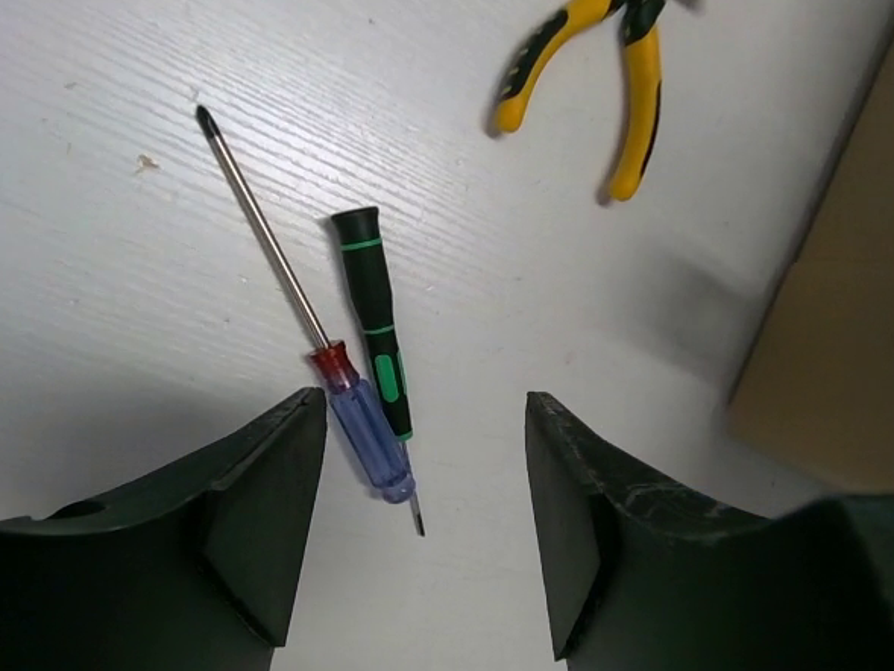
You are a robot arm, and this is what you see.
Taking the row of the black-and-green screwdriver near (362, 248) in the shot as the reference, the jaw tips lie below it.
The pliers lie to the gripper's right.
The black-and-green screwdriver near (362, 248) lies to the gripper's left.
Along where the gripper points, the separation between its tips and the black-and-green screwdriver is 0.088 meters.
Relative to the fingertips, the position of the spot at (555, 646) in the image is lower.
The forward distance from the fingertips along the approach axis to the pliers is 0.195 meters.
